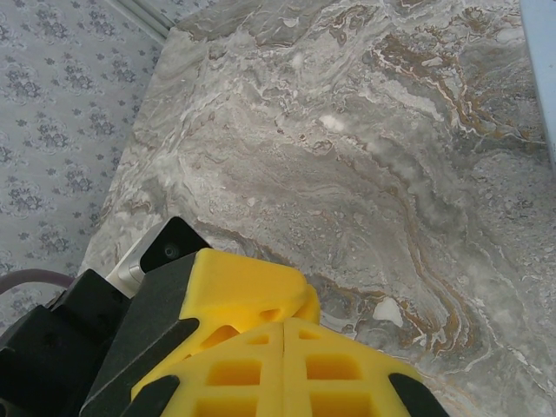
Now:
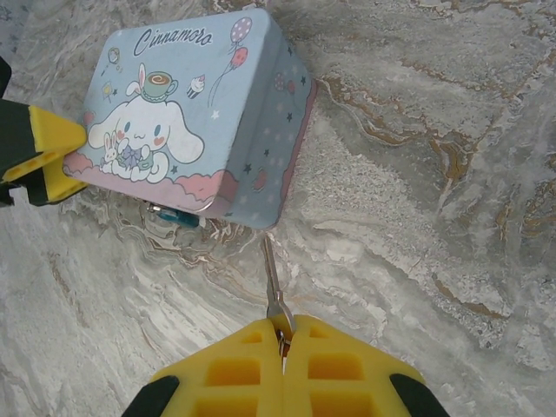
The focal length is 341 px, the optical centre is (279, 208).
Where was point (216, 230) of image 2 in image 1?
[422, 334]
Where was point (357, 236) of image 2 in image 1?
out of view
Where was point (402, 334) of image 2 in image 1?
out of view
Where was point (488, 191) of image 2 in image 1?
out of view
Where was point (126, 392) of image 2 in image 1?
out of view
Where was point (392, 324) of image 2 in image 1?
out of view
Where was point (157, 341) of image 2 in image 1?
out of view
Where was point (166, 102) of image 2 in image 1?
moved
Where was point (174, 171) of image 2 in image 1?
moved
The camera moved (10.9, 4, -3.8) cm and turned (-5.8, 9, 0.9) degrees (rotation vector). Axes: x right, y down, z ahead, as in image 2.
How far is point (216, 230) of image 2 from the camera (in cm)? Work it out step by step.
Match in image 1: (422, 334)
Lens distortion: small
With the camera's turn undone = (422, 334) rotated by (5.8, -9, -0.9) degrees = (361, 289)
Disparity in x = 361 - 216 = 145 px
Pixels from centre = 361 - 279 = 82 px
Depth = (focal length * move right - pixels from centre * move ahead) / disparity = (341 * 10.9 - 82 * (-3.8)) / 145 = (3716.9 - (-311.6)) / 145 = 4028.5 / 145 = 27.8 cm
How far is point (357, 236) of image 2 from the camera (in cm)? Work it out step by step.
Match in image 1: out of view, so can't triangulate
Depth ≈ 21.8 cm
